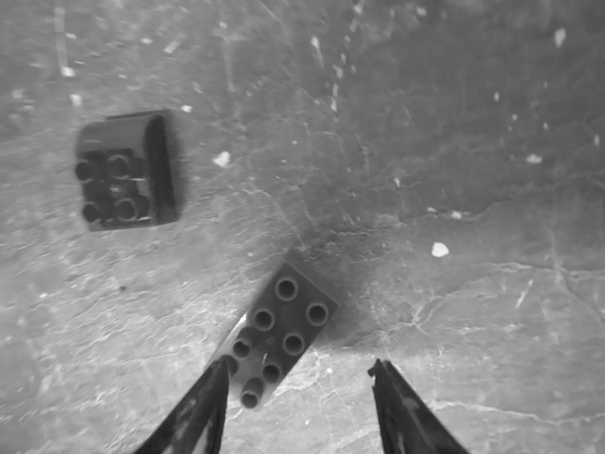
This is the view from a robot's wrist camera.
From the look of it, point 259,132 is 12.0 cm from the camera.
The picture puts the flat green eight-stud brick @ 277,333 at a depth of 10.6 cm.
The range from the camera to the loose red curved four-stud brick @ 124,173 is 10.7 cm.
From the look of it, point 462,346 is 12.6 cm from the camera.
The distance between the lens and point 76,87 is 12.3 cm.
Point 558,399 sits 12.6 cm from the camera.
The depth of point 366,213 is 12.1 cm.
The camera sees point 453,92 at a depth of 11.2 cm.
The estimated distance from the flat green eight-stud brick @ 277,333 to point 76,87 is 14.4 cm.
